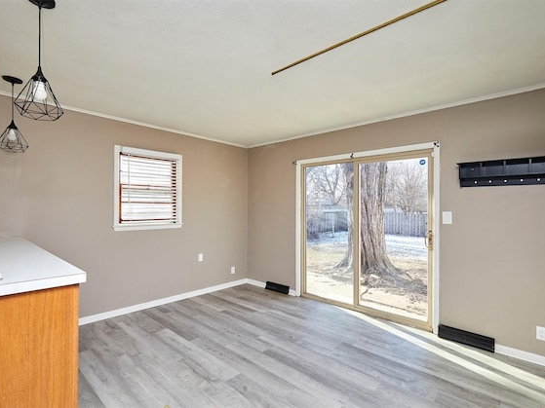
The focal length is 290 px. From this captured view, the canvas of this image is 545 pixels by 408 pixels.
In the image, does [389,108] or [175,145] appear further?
[175,145]

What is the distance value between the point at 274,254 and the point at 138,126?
2798 mm

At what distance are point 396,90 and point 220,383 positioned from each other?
2992 mm

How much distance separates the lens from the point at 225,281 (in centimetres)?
493

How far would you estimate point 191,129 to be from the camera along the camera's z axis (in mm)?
4154

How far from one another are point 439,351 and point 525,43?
8.74 ft

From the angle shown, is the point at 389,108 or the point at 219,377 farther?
the point at 389,108

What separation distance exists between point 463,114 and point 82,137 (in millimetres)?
4225

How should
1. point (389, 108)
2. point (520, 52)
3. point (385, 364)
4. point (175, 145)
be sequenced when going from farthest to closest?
point (175, 145), point (389, 108), point (385, 364), point (520, 52)

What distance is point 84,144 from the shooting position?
3395mm

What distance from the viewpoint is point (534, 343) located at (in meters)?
2.66

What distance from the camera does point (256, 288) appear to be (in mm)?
4905

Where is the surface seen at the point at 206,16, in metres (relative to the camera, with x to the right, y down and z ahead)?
(-0.38, -1.09, 1.68)

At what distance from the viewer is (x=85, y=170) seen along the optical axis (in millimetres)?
3409

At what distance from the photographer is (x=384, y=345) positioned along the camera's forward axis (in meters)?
2.94

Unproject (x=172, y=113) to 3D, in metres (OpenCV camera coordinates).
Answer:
(-1.20, -1.08, 3.47)

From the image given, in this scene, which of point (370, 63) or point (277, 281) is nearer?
point (370, 63)

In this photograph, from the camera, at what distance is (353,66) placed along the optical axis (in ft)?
7.55

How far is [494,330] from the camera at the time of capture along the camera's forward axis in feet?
9.37

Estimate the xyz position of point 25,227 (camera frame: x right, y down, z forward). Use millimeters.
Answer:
(-2557, 243, 3001)

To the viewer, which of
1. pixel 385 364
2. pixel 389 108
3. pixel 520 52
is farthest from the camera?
pixel 389 108

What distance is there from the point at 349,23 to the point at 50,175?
3.31 metres

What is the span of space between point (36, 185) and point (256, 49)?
9.05ft
